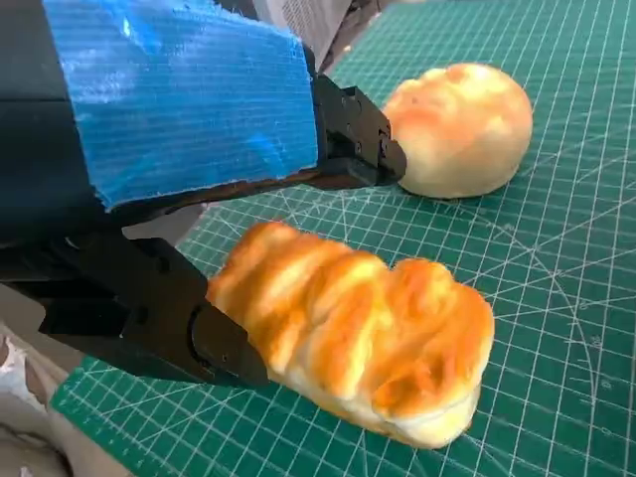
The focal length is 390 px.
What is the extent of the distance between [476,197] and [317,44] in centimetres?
177.3

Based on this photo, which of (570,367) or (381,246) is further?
(381,246)

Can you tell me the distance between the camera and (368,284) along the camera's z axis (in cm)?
13.5

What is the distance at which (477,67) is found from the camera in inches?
7.51

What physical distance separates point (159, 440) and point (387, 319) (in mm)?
108

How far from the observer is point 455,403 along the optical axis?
0.111 m

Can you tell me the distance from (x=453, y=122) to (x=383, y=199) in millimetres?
55

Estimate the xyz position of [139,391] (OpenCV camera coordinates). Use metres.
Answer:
(-0.080, 0.068, 0.175)

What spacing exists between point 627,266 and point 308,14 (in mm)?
1786

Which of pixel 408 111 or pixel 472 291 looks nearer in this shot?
pixel 472 291

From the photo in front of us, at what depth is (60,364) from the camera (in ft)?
2.522

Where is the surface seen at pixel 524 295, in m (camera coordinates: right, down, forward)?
(0.085, 0.023, 0.160)

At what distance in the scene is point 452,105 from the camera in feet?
0.596

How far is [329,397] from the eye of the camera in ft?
0.410

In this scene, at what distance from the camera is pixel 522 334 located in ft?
0.491

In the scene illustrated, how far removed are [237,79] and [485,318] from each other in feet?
0.330

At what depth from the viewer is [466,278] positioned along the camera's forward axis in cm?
17.2

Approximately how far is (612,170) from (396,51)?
0.200 meters

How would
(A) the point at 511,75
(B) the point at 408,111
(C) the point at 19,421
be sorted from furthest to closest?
1. (C) the point at 19,421
2. (A) the point at 511,75
3. (B) the point at 408,111

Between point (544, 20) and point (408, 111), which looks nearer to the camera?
point (408, 111)

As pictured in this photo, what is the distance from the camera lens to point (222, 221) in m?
0.238

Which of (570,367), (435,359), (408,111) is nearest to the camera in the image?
(435,359)

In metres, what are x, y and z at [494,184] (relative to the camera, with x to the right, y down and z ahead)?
(0.088, -0.028, 0.192)
